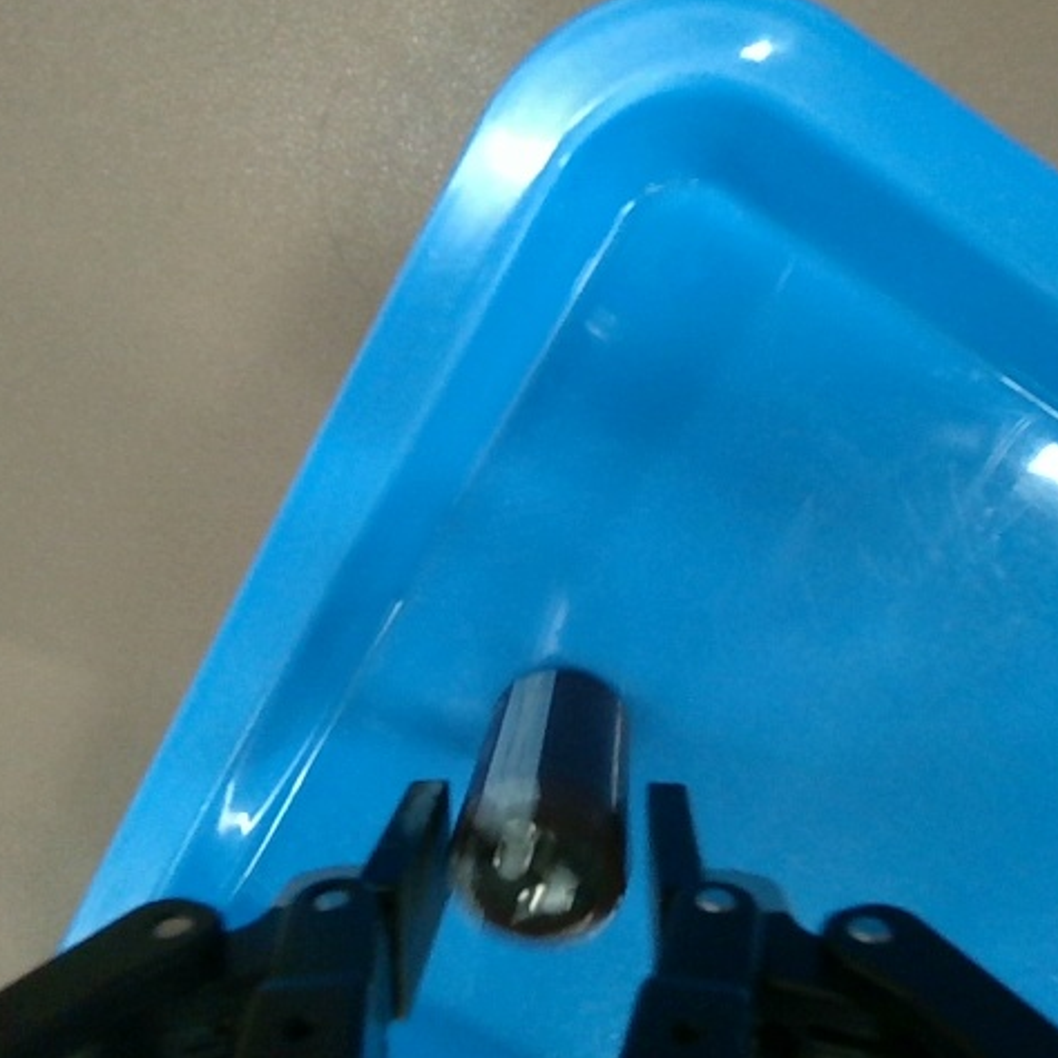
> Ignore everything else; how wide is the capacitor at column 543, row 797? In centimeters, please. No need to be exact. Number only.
3
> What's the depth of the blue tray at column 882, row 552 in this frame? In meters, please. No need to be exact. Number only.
0.17
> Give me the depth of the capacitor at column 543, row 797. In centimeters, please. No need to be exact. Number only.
14
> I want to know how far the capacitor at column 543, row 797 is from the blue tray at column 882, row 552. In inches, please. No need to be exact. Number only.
3
